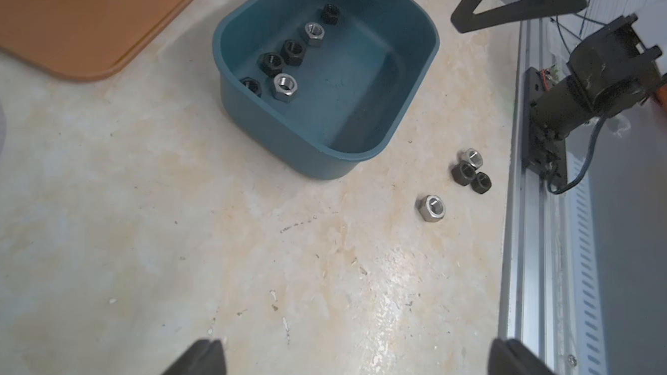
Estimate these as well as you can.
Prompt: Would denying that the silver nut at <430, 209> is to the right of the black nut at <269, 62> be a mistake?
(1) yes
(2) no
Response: 1

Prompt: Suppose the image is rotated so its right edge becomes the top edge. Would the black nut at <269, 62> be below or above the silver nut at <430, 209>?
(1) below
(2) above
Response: 1

